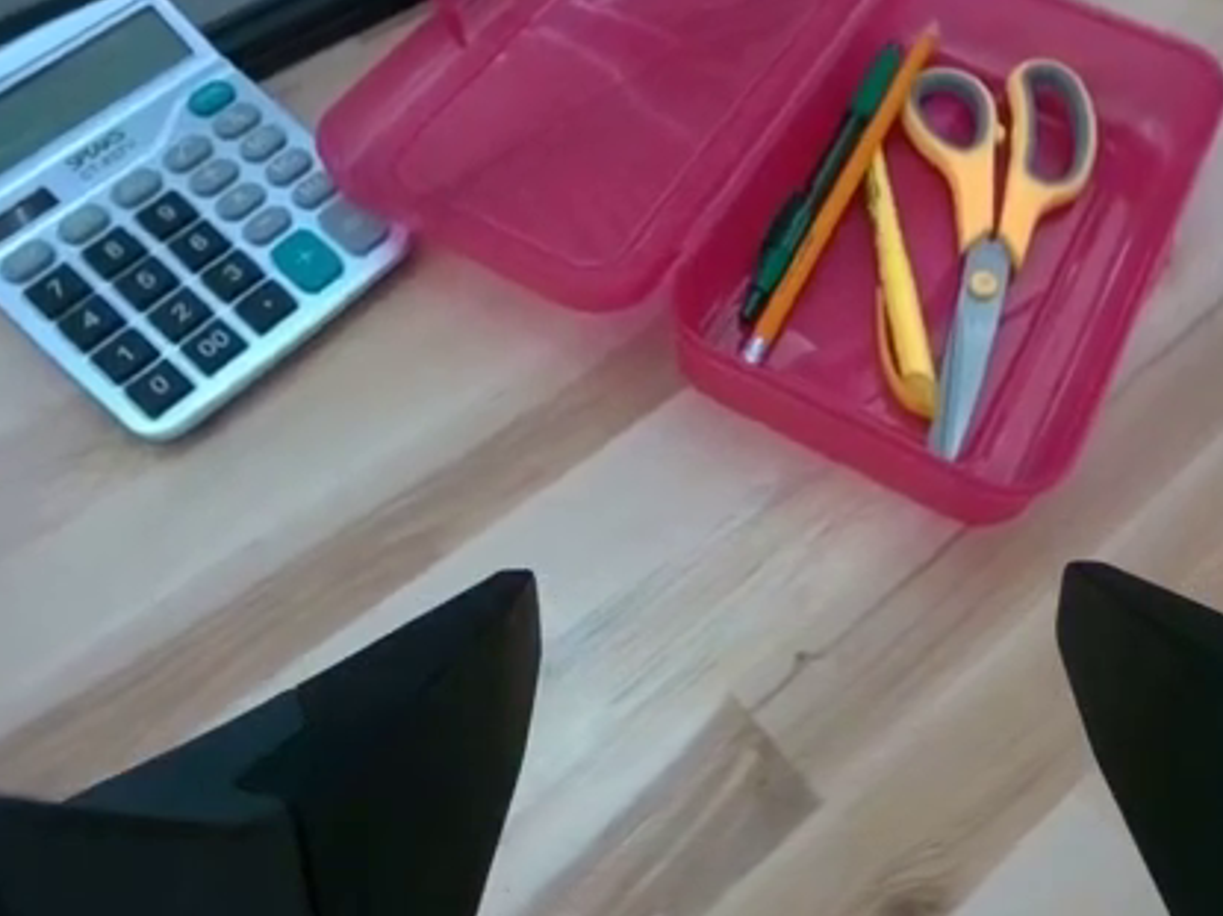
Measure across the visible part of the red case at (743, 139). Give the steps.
Physical size ≈ 29.1 cm
Opposite edges: (433, 6), (1137, 309)
Size in the image = √((1137 - 433)² + (309 - 6)²) = 766 px
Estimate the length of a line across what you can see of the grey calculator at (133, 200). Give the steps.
Physical size ≈ 11.8 cm
Opposite edges: (14, 319), (250, 84)
Size in the image = √((250 - 14)² + (319 - 84)²) = 333 px
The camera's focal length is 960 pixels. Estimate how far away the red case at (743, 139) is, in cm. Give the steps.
Distance = focal length × physical size / size in the image = 960 × 29.1 / 766 = 36.5 cm
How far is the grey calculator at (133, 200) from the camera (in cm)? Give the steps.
Distance = focal length × physical size / size in the image = 960 × 11.8 / 333 = 34.0 cm
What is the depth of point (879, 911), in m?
0.260
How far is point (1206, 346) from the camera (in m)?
0.347
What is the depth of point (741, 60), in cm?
39.3
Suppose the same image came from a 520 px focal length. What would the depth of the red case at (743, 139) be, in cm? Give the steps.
Distance = focal length × physical size / size in the image = 520 × 29.1 / 766 = 19.8 cm
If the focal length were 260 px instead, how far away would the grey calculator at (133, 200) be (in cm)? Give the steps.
Distance = focal length × physical size / size in the image = 260 × 11.8 / 333 = 9.2 cm
